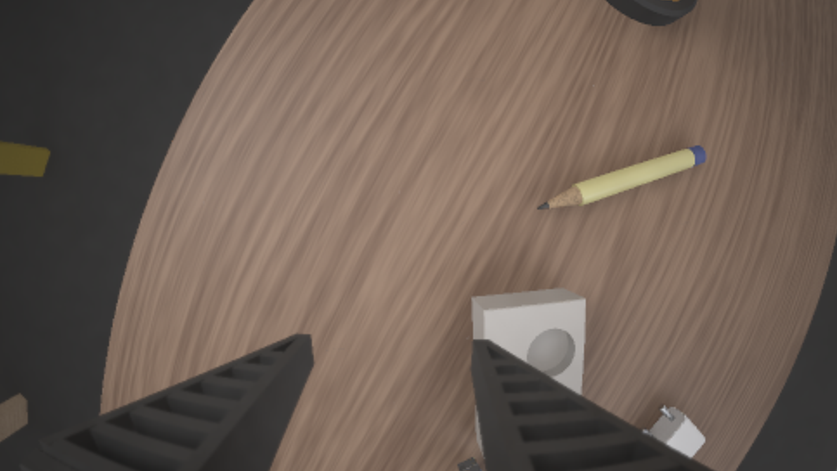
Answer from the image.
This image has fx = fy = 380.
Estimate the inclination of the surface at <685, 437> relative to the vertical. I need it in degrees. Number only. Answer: 88
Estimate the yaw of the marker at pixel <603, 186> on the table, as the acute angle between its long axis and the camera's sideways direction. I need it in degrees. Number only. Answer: 19
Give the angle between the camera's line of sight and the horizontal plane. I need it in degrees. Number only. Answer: 85
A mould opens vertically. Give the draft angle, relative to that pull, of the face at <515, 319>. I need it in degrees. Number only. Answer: 90
